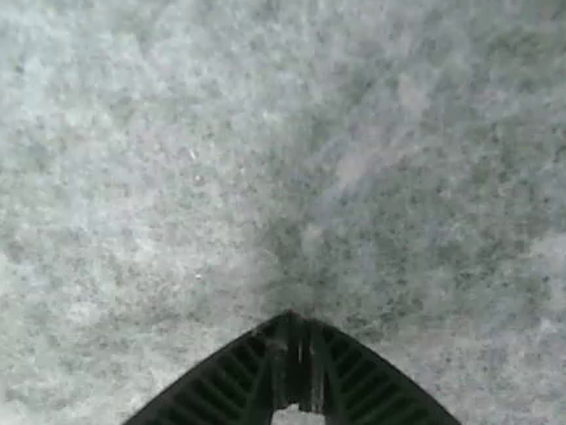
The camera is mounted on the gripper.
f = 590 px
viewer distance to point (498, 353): 12 cm
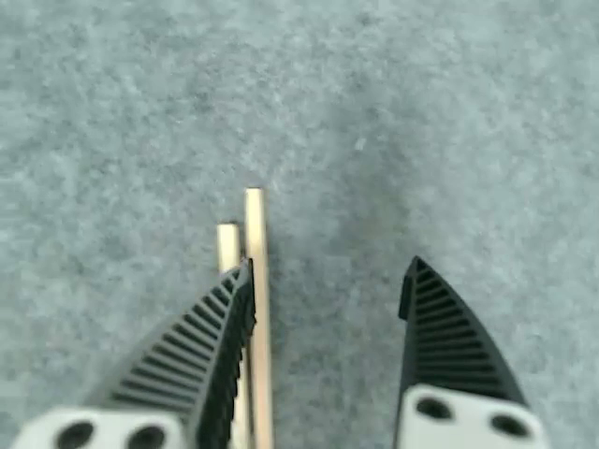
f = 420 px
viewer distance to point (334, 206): 15 cm
